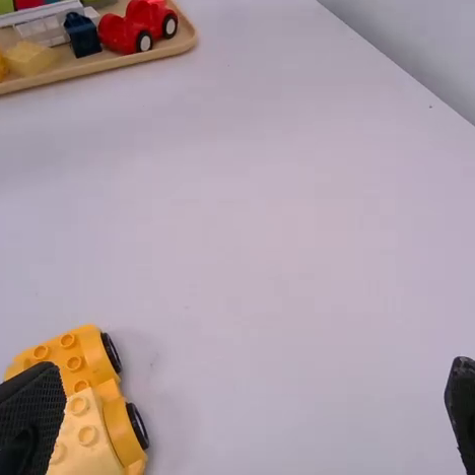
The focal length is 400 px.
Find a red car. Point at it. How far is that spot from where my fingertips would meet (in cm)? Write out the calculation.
Where the fingertips would meet: pixel (253, 382), depth ~ 9.5 cm
Red car: pixel (146, 22), depth ~ 46.7 cm
Forward = object depth - fingertip depth = 46.7 - 9.5 = 37.2 cm
Right of the fingertips ~ -12.4 cm
Down from the fingertips ~ -28.7 cm
Total distance = sqrt(forward**2 + right**2 + down**2) = sqrt(37.2**2 + (-12.4)**2 + (-28.7)**2) = 48.6 cm
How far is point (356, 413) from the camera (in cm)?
24.1
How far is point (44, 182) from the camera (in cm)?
34.9
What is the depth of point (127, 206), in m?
0.335
